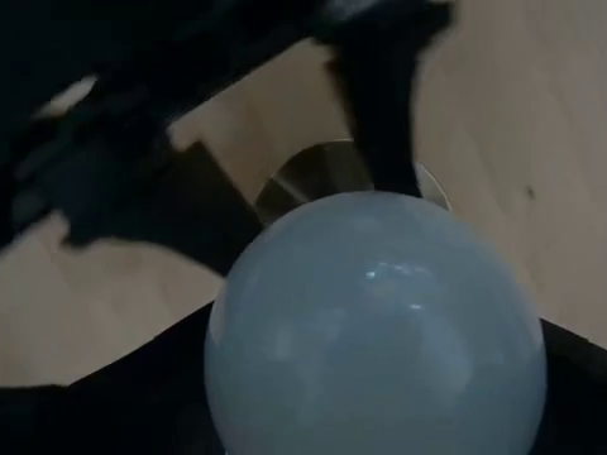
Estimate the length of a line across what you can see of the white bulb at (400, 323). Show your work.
True size ≈ 5.8 cm
Opposite edges: (210, 323), (539, 323)
Size in the image = 539 - 210 = 329 px
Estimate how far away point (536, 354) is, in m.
0.070
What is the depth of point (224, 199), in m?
0.116
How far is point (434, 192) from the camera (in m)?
0.189
